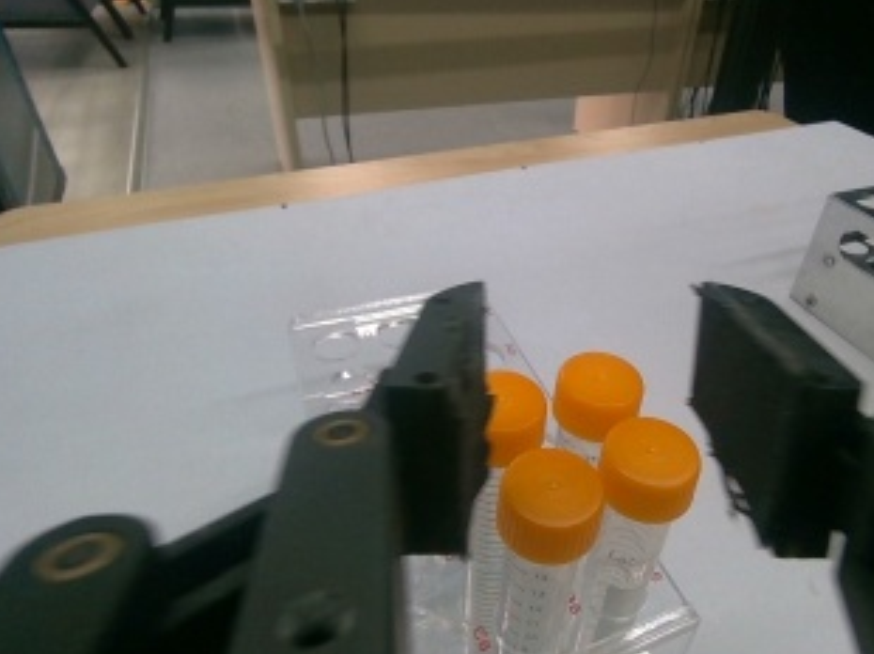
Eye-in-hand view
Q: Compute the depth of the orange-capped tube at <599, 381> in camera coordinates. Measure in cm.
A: 14.3
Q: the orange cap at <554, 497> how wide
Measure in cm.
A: 1.9
